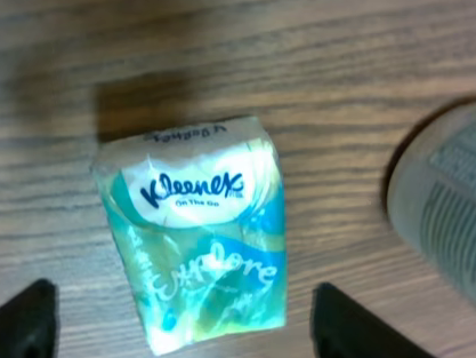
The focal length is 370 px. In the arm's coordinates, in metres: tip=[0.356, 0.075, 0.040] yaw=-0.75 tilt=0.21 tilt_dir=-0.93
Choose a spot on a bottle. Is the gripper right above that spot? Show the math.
Bottle: at (475, 188)
Where the gripper would land: (180, 251)
Gap right in the picture ≈ 0.087 m
Gap up in the picture ≈ 0.020 m
Picture right, in the arm's axes = (cos(yaw), sin(yaw)) = (cos(-0.75), sin(-0.75)) = (0.732, -0.682)
Picture up, in the arm's axes = (-sin(yaw), cos(yaw)) = (0.682, 0.732)
Move = gap right · picture right + gap up · picture up = 0.087 · (0.732, -0.682) + 0.020 · (0.682, 0.732) = (0.077, -0.045) m
New position = tip + move = (0.356, 0.075) + (0.077, -0.045) = (0.433, 0.030) m
Length of the move = √(0.077² + (-0.045)²) = 0.089 m
Lined up (within 0.02 m)? 0.089 ≥ 0.02, so no
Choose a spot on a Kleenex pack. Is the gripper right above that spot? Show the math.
Kleenex pack: at (191, 187)
Where the gripper would land: (180, 251)
Gap right in the picture ≈ 0.003 m
Gap up in the picture ≈ 0.022 m
Picture right, in the arm's axes = (cos(yaw), sin(yaw)) = (cos(-0.75), sin(-0.75)) = (0.732, -0.682)
Picture up, in the arm's axes = (-sin(yaw), cos(yaw)) = (0.682, 0.732)
Move = gap right · picture right + gap up · picture up = 0.003 · (0.732, -0.682) + 0.022 · (0.682, 0.732) = (0.017, 0.014) m
New position = tip + move = (0.356, 0.075) + (0.017, 0.014) = (0.373, 0.089) m
Length of the move = √(0.017² + 0.014²) = 0.022 m
Lined up (within 0.02 m)? 0.022 ≥ 0.02, so no
